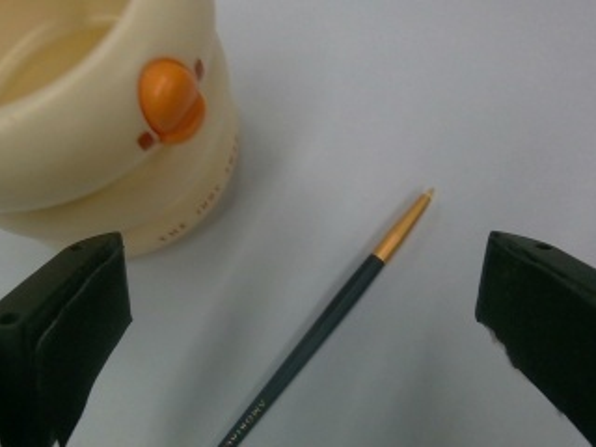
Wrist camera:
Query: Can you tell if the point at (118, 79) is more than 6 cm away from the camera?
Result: Yes
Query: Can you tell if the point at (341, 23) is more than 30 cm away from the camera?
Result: No
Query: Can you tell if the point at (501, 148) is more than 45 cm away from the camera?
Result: No
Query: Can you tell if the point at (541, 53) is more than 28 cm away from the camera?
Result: No
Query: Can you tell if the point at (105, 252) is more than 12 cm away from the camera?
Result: No
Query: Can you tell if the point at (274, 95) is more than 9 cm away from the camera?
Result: Yes
